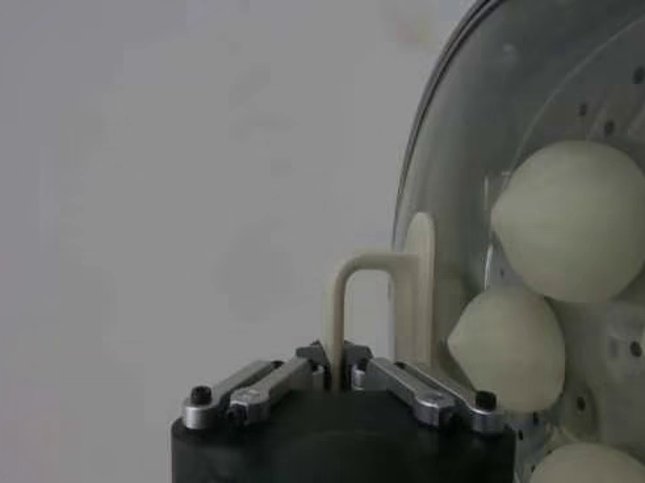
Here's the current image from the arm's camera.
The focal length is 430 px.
Input: Give me the depth of point <164, 454>.
A. 44 cm
B. 77 cm
C. 133 cm
Output: A
Input: Say the depth of point <72, 96>.
A. 81 cm
B. 147 cm
C. 266 cm
D. 45 cm
Output: D
Input: Point <287, 100> — depth?
A. 89 cm
B. 47 cm
Output: B
Input: Estimate the camera's range to point <20, 372>.
A. 43 cm
B. 21 cm
Output: A
